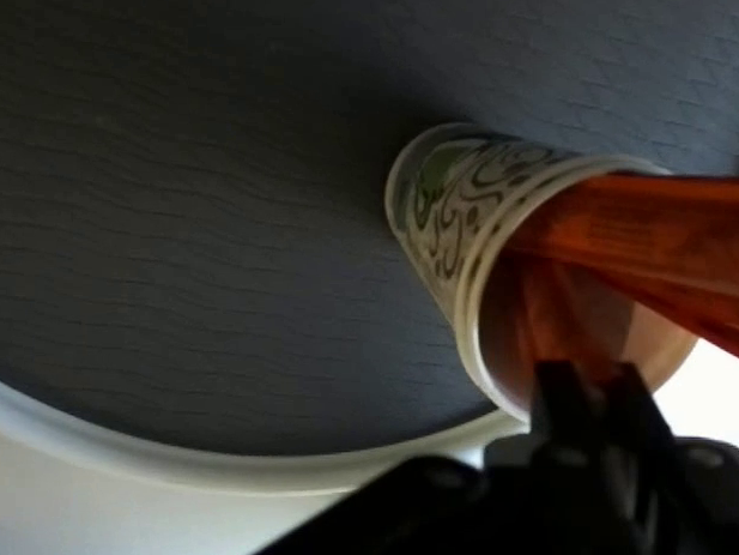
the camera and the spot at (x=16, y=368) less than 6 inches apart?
no
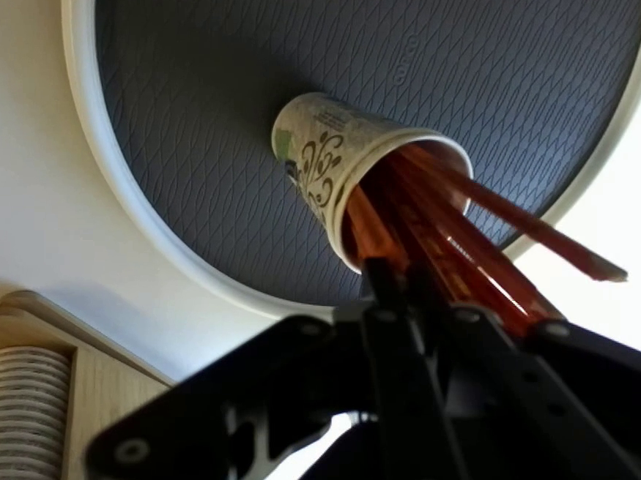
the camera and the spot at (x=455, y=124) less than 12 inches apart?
no
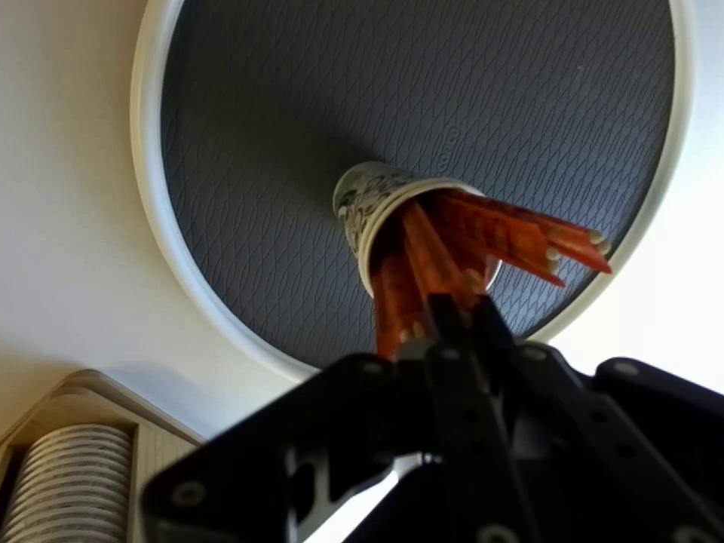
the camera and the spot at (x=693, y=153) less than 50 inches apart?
yes
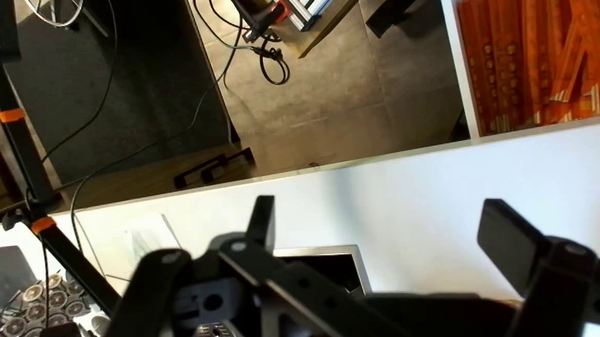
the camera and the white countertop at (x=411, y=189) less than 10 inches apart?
no
